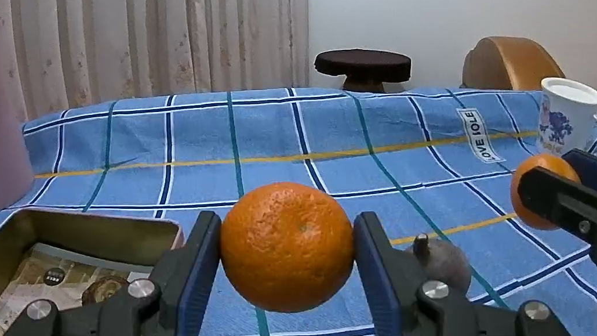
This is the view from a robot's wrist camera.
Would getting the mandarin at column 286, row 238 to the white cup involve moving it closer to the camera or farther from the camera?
Farther.
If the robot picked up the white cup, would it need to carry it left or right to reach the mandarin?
Left.
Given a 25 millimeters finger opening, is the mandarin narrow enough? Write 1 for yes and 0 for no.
0
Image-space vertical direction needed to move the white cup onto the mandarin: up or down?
Down.
